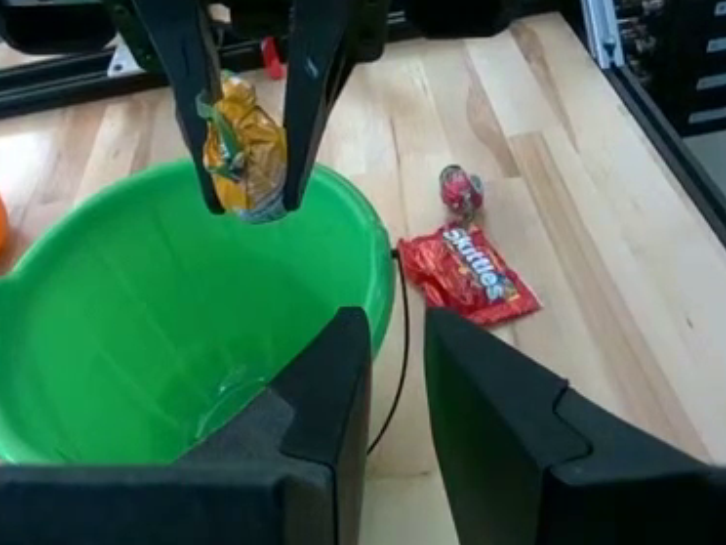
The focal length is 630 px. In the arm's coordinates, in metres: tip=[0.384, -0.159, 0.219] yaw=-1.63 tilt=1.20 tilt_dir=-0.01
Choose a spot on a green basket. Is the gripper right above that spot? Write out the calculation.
Green basket: at (168, 325)
Spot straight below the gripper: below the image
Gap right in the image ≈ -0.125 m
Gap up in the image ≈ 0.148 m
Image right, in the arm's axes = (cos(yaw), sin(yaw)) = (cos(-1.63), sin(-1.63)) = (-0.059, -0.998)
Image up, in the arm's axes = (-sin(yaw), cos(yaw)) = (0.998, -0.059)
Move = gap right × image right + gap up × image up = -0.125 × (-0.059, -0.998) + 0.148 × (0.998, -0.059) = (0.155, 0.116) m
Goal = tip + move = (0.384, -0.159) + (0.155, 0.116) = (0.539, -0.043) m
Distance to move = √(0.155² + 0.116²) = 0.194 m
Lined up (within 0.02 m)? 0.194 ≥ 0.02, so no
